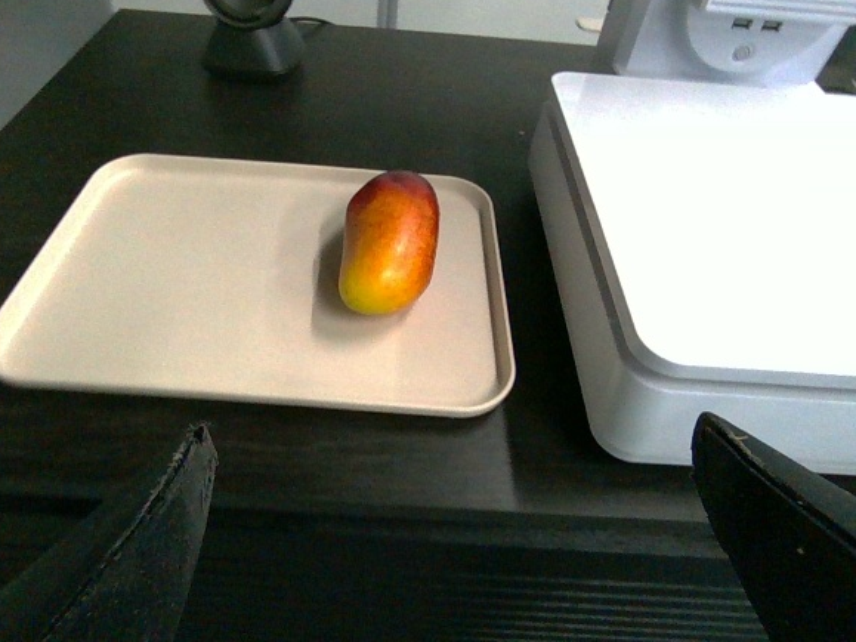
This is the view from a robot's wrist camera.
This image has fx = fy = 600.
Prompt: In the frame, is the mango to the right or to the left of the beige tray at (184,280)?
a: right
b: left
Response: a

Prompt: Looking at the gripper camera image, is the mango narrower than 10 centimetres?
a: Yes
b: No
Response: a

